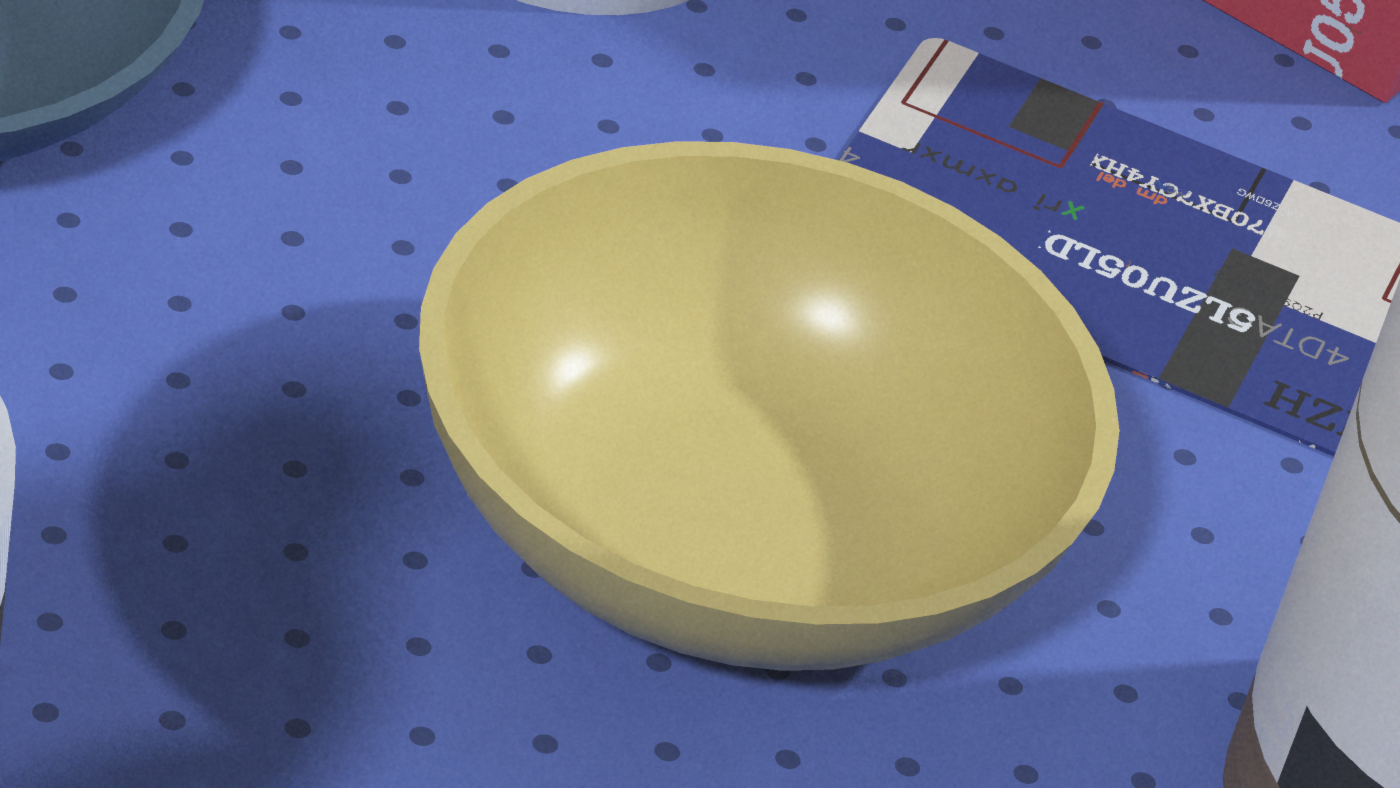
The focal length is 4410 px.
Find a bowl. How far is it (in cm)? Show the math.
Position in the image: (764, 402)
Opposite edges: (420, 326), (1106, 489)
Size in pixels = √((1106 - 420)² + (489 - 326)²) = 705 px
True size ≈ 8.8 cm
Depth = focal length · true size / size in pixels = 4410 · 8.8 / 705 = 55.0 cm
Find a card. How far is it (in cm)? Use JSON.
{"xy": [1152, 237], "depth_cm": 63.2}
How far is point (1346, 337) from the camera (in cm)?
62.3
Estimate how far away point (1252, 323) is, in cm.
62.2
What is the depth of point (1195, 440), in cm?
60.2
